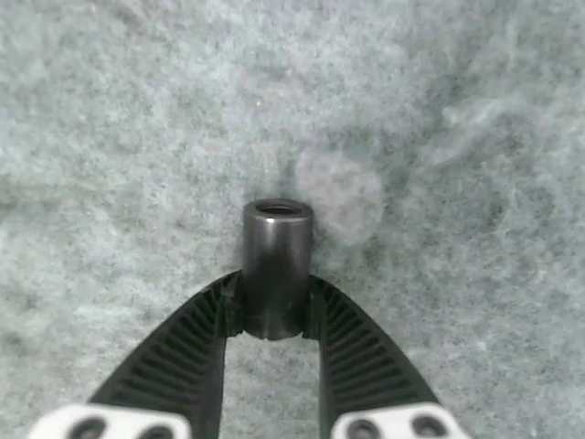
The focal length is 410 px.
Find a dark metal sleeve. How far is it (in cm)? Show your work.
Position in the image: (277, 224)
Edges: (276, 338), (278, 198)
Apparent span = √((278 - 276)² + (338 - 198)²) = 140 px
Actual span ≈ 4.0 cm
Depth = focal length · actual span / apparent span = 410 · 4.0 / 140 = 11.7 cm
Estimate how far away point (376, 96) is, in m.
0.12
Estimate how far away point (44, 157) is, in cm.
12.3
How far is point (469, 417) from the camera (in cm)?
13.7
